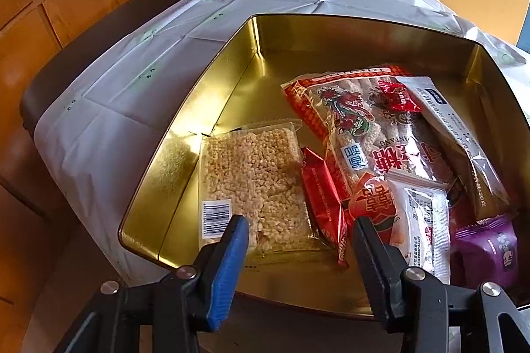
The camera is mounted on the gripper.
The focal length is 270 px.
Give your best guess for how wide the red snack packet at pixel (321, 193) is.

About 0.018 m.

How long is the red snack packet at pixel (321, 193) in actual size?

It measures roughly 0.074 m.

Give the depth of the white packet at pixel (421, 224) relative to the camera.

Around 0.148 m.

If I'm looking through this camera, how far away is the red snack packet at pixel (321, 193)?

About 0.163 m from the camera.

